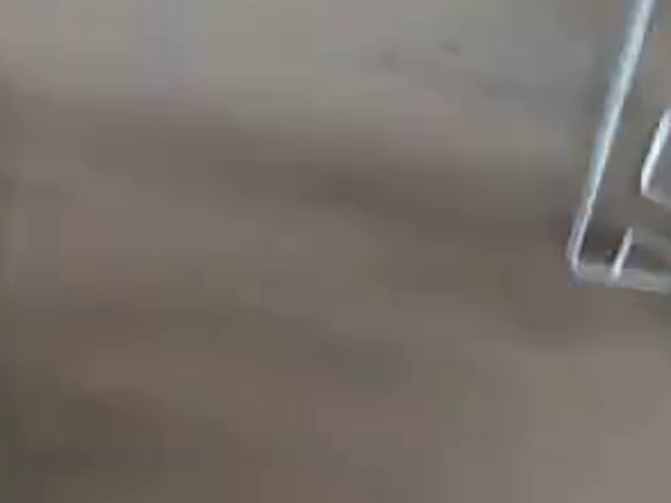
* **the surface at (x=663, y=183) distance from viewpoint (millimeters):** 506
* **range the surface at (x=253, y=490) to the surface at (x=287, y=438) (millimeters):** 43
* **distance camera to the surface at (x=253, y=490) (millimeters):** 543
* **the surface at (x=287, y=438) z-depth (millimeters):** 535
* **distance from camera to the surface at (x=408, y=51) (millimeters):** 479
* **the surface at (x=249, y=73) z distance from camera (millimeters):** 476
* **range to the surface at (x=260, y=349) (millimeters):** 519
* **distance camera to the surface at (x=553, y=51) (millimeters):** 485
